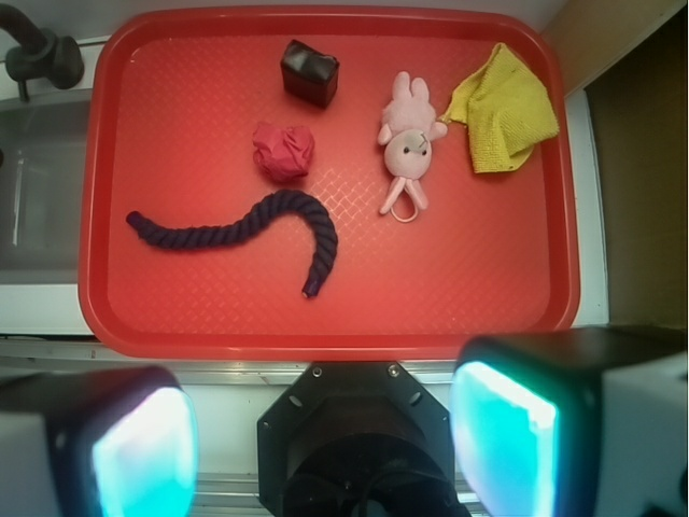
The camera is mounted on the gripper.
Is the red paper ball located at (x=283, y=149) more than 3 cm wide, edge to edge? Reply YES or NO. YES.
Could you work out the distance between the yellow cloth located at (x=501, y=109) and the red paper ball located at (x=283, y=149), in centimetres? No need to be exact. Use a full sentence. The estimated distance from the red paper ball located at (x=283, y=149) to the yellow cloth located at (x=501, y=109) is 17 cm.
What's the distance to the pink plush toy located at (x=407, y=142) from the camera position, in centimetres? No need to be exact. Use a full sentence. The camera is separated from the pink plush toy located at (x=407, y=142) by 26 cm.
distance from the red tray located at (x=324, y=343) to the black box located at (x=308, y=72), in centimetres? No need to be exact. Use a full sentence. The direct distance between the red tray located at (x=324, y=343) and the black box located at (x=308, y=72) works out to 20 cm.
